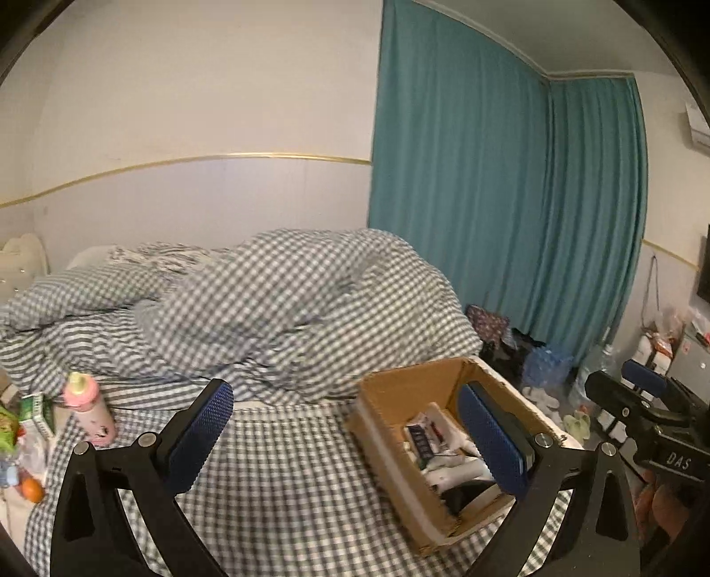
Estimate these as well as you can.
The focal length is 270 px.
pixel (128,211) camera range	97.7 cm
which nearer pixel (463,152) or pixel (520,401)	pixel (520,401)
Euclidean distance pixel (520,401) to pixel (483,143)	171.6 cm
pixel (483,143) distance to camera	139.7 cm
sensor-to-pixel (249,313) distance	47.7 cm
